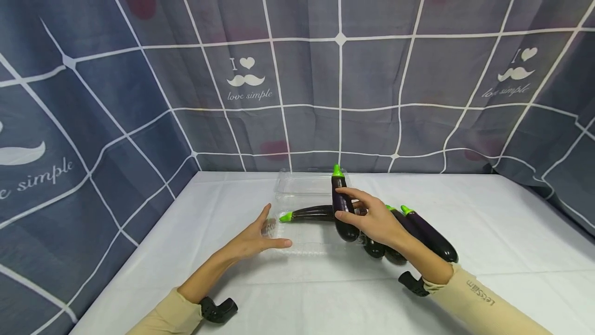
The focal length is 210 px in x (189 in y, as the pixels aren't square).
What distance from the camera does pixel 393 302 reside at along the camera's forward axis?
0.374 metres

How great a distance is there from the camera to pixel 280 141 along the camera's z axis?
0.638 meters

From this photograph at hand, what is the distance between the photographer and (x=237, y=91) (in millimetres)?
544

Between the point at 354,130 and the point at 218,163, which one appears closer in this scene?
the point at 354,130

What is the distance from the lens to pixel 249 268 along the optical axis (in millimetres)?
437

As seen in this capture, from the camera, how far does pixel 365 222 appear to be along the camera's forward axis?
35.0 cm

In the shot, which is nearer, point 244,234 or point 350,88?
point 244,234

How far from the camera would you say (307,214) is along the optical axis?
523 mm

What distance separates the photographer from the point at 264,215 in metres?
0.468

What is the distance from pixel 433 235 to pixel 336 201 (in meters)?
0.223

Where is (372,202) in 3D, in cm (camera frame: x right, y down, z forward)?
(12.4, 6.8, 36.7)

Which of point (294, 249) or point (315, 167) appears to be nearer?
point (294, 249)

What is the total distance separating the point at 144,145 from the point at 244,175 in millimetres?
283

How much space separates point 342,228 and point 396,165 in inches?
14.34

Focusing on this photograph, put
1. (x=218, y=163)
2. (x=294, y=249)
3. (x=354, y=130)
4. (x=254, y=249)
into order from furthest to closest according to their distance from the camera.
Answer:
(x=218, y=163), (x=354, y=130), (x=294, y=249), (x=254, y=249)

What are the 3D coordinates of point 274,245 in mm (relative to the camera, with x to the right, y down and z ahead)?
(-48, 163, 405)

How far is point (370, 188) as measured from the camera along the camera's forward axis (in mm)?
623

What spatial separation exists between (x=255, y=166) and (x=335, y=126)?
0.966 ft

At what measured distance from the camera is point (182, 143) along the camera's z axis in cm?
65.6

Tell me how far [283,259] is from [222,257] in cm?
13.9

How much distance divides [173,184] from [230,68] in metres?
0.381

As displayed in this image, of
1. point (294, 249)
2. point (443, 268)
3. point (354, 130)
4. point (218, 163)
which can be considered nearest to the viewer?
point (443, 268)

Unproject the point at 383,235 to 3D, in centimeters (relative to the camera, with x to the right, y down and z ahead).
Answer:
(13.0, 11.9, 33.5)
